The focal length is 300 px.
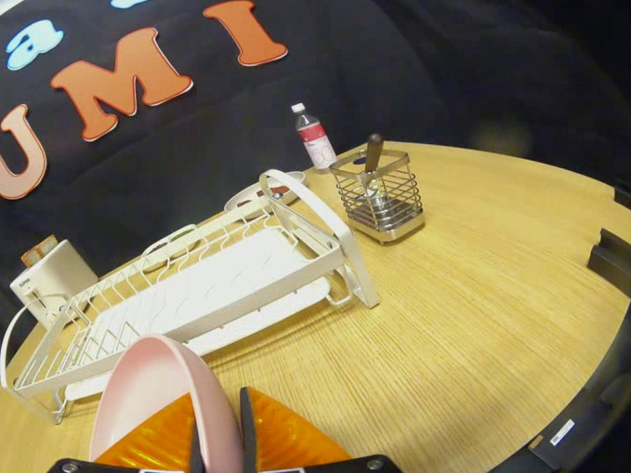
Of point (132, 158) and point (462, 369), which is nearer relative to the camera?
point (462, 369)

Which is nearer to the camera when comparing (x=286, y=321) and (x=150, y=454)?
(x=150, y=454)

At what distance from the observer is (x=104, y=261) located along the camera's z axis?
74.2 cm

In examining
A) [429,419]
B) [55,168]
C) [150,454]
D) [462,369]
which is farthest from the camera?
[55,168]

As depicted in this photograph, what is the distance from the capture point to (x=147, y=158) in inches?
27.32

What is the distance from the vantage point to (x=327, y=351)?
0.24 m

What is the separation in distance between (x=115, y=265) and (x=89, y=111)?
1.768 ft

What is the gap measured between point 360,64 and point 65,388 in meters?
1.09

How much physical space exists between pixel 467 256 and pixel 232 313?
0.24 meters

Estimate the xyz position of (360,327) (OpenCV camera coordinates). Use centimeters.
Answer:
(4.2, 8.7, 25.3)

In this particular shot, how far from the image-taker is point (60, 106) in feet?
1.80

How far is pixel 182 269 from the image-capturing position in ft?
1.64

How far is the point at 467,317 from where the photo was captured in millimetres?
216

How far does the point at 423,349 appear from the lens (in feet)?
0.67

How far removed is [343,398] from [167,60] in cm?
88.9

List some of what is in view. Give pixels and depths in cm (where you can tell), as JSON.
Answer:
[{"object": "light wooden table", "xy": [472, 330], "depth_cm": 20.2}, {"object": "dark handle", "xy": [372, 157]}, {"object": "square metal wire basket", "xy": [378, 197]}, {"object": "pale pink round plate", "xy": [162, 394]}, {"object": "small clear plastic bottle", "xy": [311, 136]}, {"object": "white wire dish rack", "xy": [193, 292]}]

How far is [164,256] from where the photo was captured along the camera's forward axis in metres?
0.41

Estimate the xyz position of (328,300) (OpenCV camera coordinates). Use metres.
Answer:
(0.014, 0.069, 0.288)
